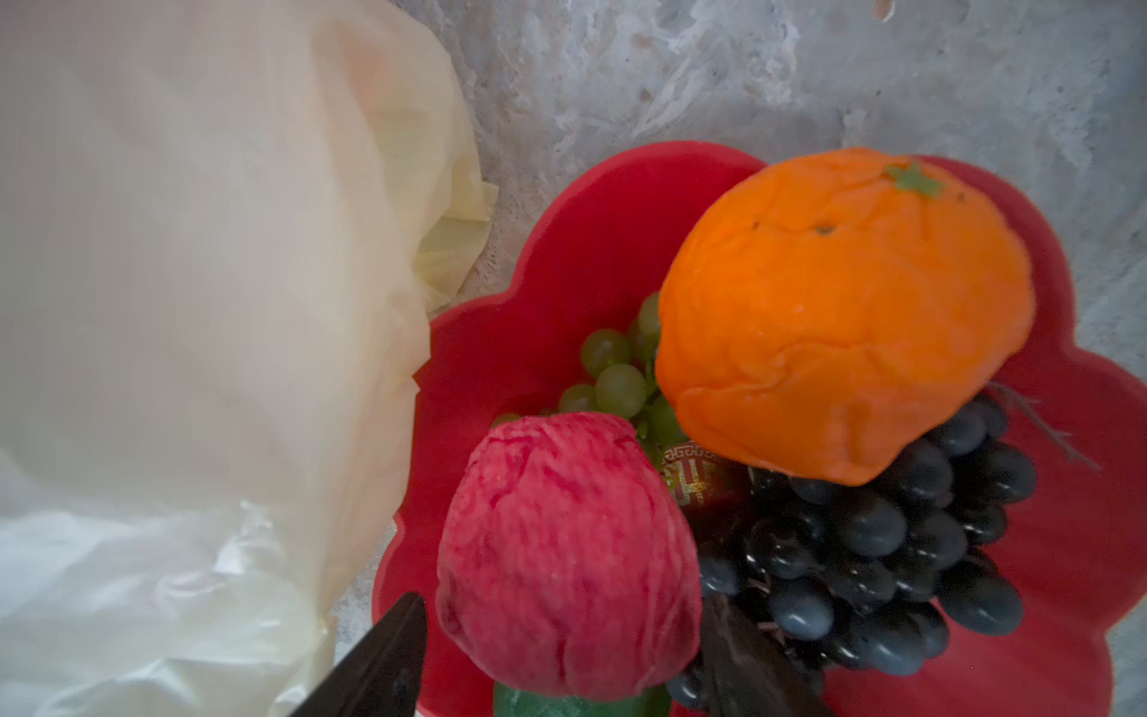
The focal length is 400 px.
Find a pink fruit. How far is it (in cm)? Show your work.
Position in the image: (570, 559)
Edge pixels: (437, 557), (697, 557)
Apparent size = 697 - 437 = 260 px
Physical size ~ 6.0 cm
Distance = focal length * physical size / apparent size = 400 * 6.0 / 260 = 9.2 cm
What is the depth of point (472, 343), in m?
0.14
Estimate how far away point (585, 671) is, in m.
0.09
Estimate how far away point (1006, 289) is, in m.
0.07
